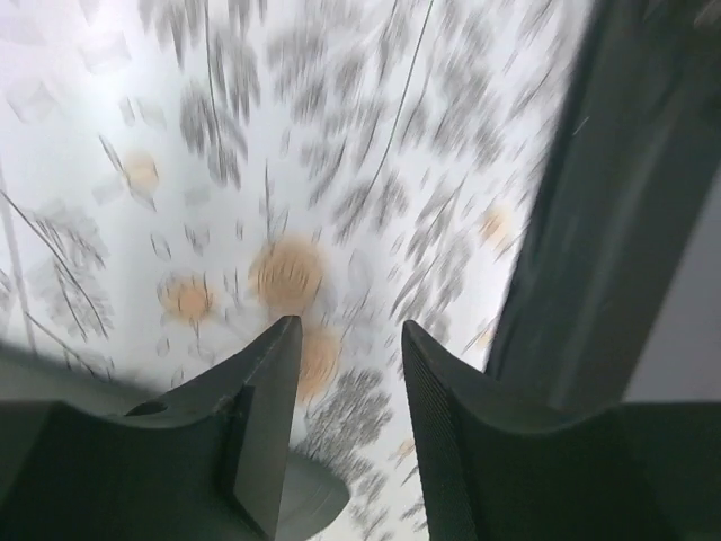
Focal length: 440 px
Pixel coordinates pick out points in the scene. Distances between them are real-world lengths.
Pixel column 231, row 473 to pixel column 371, row 520, how far? A rough figure will do.
Roughly 22 centimetres.
Pick the farther one: pixel column 448, row 120 or pixel column 231, row 473.
Pixel column 448, row 120.
I'm checking: pixel column 371, row 520 further than 60 centimetres from the camera?
No.
What's the z-distance of pixel column 543, row 494 from the camera? A rough figure will do.
Roughly 5 centimetres.
Estimate the camera's range to pixel column 608, row 125. A rough figure will do.
Roughly 21 centimetres.
Along the viewing direction, how far away is pixel column 303, row 294? A rough figure will do.
Roughly 18 centimetres.
